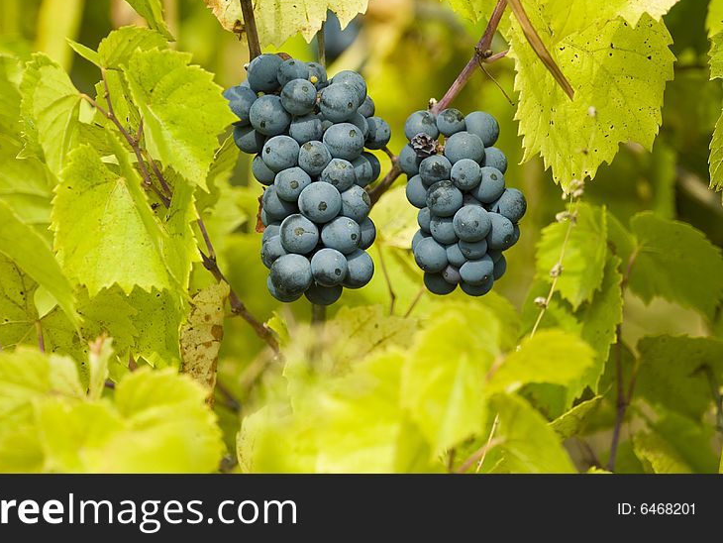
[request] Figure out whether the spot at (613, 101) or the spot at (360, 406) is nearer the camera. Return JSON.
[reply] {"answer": "spot at (360, 406)"}
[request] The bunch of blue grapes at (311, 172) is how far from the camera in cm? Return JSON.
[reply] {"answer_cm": 52.8}
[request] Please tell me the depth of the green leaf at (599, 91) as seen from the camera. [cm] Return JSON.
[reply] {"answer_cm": 56.9}
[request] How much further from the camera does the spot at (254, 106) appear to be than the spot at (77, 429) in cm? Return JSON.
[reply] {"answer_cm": 10.0}
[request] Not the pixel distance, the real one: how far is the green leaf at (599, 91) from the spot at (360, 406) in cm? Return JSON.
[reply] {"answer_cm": 20.9}
